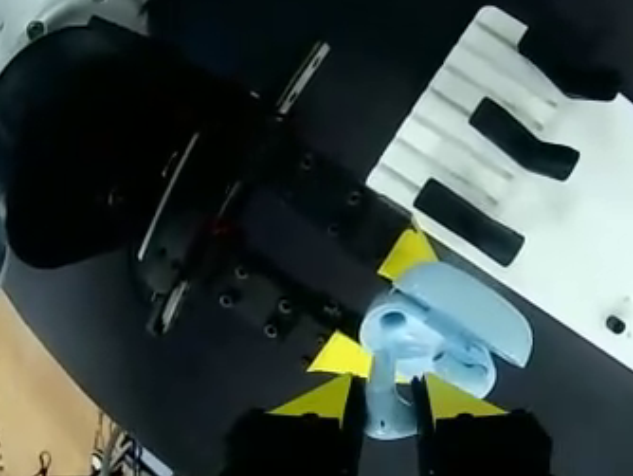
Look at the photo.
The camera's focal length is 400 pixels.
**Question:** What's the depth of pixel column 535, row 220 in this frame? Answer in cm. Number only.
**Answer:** 22.8

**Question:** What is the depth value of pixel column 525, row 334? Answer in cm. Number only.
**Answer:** 10.6

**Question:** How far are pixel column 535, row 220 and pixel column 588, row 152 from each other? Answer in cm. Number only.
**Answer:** 6.0

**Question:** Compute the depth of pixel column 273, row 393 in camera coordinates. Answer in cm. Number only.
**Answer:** 29.6

